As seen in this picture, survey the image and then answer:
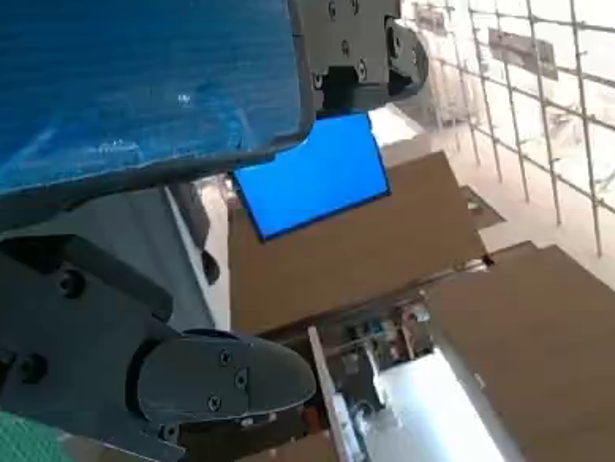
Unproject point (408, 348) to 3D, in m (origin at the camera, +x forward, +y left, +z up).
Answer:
(3.710, -0.611, -0.712)

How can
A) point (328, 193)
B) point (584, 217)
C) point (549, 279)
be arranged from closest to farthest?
point (328, 193) < point (549, 279) < point (584, 217)

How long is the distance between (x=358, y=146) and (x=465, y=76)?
409.4 centimetres

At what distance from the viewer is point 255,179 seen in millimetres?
1444

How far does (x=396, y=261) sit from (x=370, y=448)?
4.181ft

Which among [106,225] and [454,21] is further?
[454,21]

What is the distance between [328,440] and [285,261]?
1450 millimetres

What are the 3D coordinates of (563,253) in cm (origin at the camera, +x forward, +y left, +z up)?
(377.0, -156.9, -14.2)

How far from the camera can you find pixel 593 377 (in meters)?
2.791

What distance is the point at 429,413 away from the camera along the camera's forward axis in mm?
3297

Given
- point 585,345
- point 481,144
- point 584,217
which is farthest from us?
point 481,144

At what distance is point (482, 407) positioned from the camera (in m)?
2.910

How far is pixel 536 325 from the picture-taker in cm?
324.7

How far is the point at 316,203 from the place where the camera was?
4.909ft

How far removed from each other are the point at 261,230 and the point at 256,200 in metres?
0.080

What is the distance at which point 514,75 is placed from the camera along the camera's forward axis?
4.733m

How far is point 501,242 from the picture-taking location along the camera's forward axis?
4563 millimetres

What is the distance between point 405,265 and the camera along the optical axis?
399.7cm

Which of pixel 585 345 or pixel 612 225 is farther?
pixel 612 225

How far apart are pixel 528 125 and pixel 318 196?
12.283 ft

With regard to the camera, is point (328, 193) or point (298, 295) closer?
point (328, 193)

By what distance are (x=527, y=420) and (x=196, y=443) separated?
1645mm

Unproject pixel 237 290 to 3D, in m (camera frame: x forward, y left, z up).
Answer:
(4.068, 0.455, -0.392)
